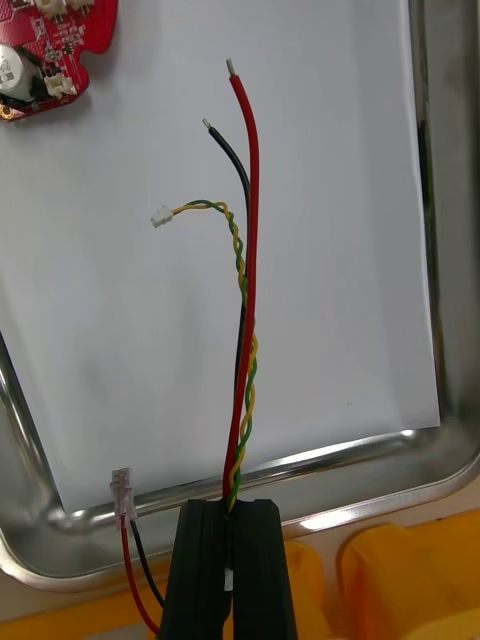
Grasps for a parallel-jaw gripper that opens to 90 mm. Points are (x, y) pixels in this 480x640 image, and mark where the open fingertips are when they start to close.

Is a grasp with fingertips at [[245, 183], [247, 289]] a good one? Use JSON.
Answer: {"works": false, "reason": "finger_hits_object"}

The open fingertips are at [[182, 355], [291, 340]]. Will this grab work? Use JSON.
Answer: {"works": true}

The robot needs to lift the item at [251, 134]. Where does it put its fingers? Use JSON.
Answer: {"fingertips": [[215, 231], [275, 235]]}

